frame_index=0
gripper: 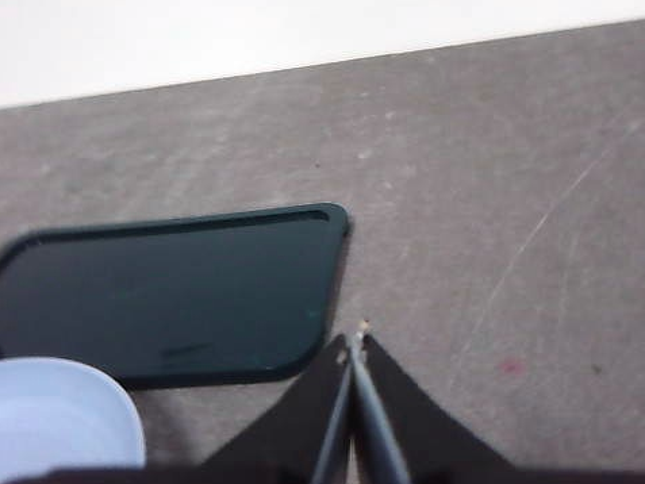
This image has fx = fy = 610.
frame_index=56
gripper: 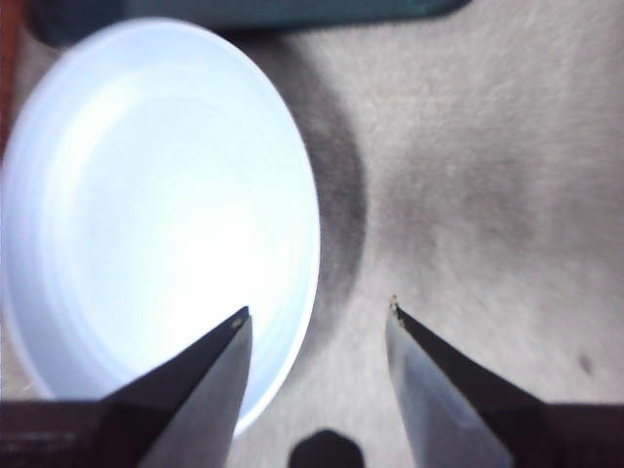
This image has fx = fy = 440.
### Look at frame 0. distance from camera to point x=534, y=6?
About 68.4 centimetres from the camera.

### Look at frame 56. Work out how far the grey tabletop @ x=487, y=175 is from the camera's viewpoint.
16.6 centimetres from the camera.

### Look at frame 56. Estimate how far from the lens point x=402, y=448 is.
Estimated at 17.9 centimetres.

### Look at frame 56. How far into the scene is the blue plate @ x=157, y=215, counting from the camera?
Depth: 22.7 centimetres.

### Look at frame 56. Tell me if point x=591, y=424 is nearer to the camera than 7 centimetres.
Yes

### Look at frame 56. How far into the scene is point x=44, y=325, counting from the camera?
The depth is 22.7 centimetres.

